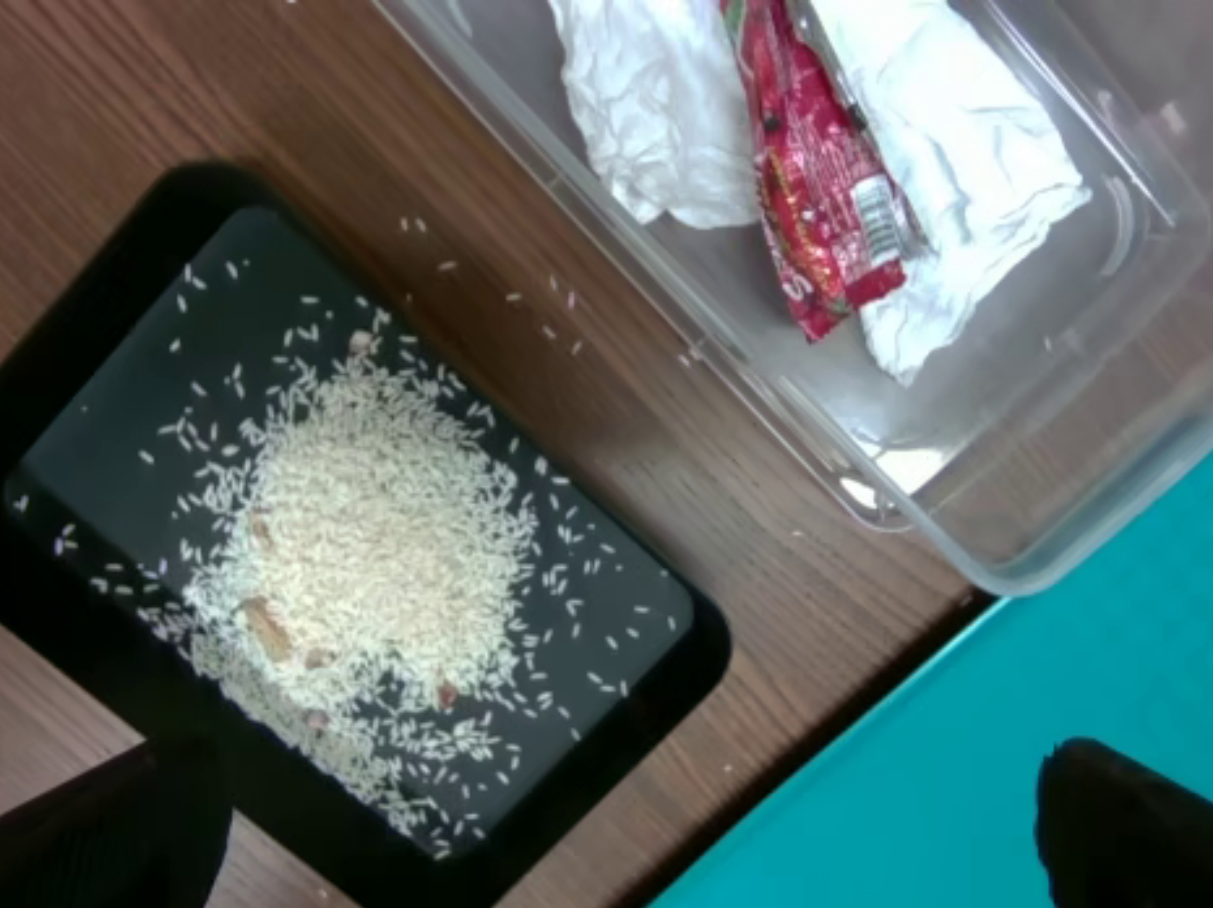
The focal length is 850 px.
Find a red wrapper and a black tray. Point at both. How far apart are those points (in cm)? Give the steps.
Red wrapper: at (836, 217), depth ≈ 31.7 cm
Black tray: at (209, 272), depth ≈ 33.1 cm
Gap across the image ≈ 24.3 cm
Depth gap = 33.1 - 31.7 = 1.4 cm
Distance = √(gap across the image² + depth gap²) = √(24.3² + 1.4²) = 24.3 cm
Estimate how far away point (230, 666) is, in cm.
35.6
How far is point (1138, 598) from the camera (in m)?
0.376
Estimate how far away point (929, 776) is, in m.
0.384
